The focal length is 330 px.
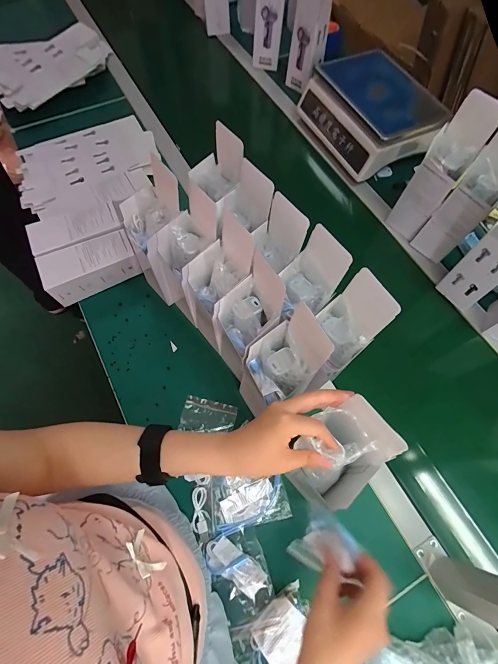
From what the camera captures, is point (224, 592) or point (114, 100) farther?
point (114, 100)

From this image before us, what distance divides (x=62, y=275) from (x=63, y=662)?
52.1 cm

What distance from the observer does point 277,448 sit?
0.318m

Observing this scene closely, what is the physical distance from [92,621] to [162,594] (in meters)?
0.118

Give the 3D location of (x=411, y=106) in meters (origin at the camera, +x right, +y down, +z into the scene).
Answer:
(0.351, -0.488, 0.717)

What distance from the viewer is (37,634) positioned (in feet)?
0.574

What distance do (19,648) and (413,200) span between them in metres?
0.771

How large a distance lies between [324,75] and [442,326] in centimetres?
63.1

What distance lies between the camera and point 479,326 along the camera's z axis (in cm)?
63.4

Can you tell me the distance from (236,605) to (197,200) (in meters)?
0.559

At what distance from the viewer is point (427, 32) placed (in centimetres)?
120.5

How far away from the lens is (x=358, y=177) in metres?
0.735

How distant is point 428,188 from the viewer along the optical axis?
612 millimetres

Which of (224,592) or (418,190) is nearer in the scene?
(224,592)

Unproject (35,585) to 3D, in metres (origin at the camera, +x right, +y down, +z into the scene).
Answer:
(-0.122, 0.145, 0.189)

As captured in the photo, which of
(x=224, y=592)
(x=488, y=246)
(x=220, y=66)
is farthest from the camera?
(x=220, y=66)

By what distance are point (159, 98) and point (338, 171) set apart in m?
0.821

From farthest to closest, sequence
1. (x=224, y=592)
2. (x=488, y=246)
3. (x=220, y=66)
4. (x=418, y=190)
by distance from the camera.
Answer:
(x=220, y=66) > (x=418, y=190) > (x=488, y=246) > (x=224, y=592)

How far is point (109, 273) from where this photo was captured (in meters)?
0.603

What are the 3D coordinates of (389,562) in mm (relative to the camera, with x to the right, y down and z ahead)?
(217, 356, 512)

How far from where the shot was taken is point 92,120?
86.5cm

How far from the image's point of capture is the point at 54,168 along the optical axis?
731 millimetres

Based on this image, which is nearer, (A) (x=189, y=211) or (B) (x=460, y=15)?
(A) (x=189, y=211)
